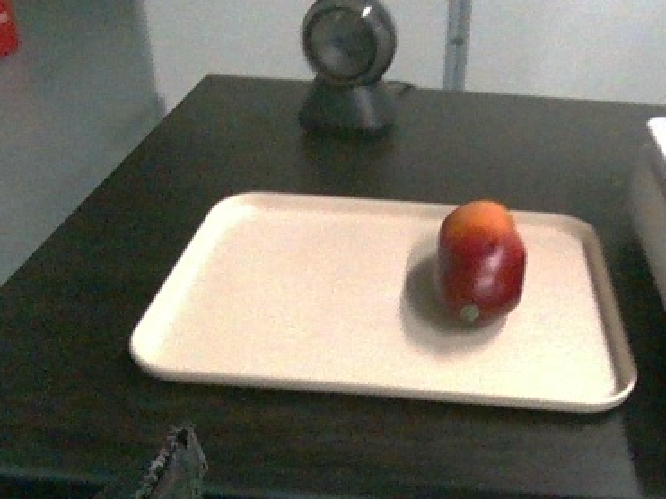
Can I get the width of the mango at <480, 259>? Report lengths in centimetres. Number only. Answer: 5.6
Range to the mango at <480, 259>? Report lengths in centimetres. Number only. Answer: 44.6
